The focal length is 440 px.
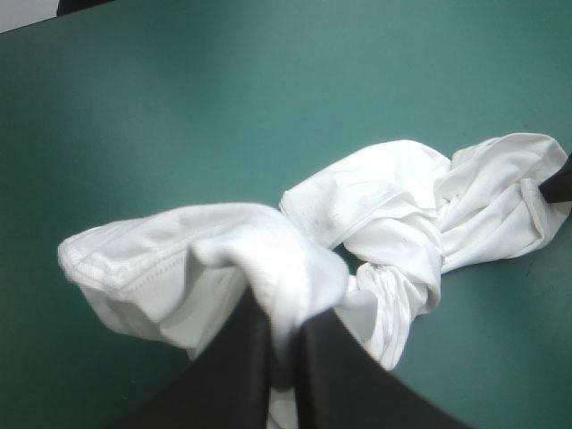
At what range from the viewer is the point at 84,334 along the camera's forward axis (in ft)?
1.268

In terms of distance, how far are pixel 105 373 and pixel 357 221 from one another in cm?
25.2

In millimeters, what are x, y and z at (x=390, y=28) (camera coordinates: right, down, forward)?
(138, -211, 570)

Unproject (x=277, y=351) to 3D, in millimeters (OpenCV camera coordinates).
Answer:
(-1, 35, 97)

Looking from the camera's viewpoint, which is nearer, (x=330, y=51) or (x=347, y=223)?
(x=347, y=223)

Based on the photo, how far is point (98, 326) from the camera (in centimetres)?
39.0

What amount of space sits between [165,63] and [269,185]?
0.652 feet

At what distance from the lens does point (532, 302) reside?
1.395 ft

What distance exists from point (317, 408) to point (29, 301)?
1.341 ft

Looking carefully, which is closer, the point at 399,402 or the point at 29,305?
the point at 399,402

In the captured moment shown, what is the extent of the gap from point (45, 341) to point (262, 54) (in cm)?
37.9

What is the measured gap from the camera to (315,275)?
109 millimetres

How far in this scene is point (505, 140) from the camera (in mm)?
469

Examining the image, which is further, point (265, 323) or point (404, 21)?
point (404, 21)

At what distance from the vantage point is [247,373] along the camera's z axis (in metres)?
0.073

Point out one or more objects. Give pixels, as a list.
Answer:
- cloth (269, 259)

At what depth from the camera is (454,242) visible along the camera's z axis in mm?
425

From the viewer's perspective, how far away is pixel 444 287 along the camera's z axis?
16.75 inches
